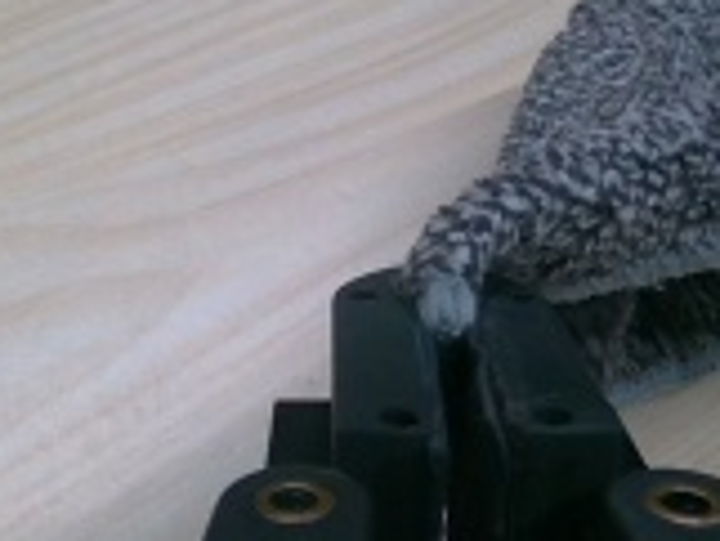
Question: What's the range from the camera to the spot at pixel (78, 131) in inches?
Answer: The camera is separated from the spot at pixel (78, 131) by 8.4 inches.

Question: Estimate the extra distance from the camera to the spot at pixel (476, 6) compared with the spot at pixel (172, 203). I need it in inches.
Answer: With the spot at pixel (172, 203) set to zero depth, the spot at pixel (476, 6) sits at 2.0 inches.

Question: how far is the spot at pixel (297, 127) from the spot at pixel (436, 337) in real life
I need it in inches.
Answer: The distance of the spot at pixel (436, 337) from the spot at pixel (297, 127) is about 5.0 inches.

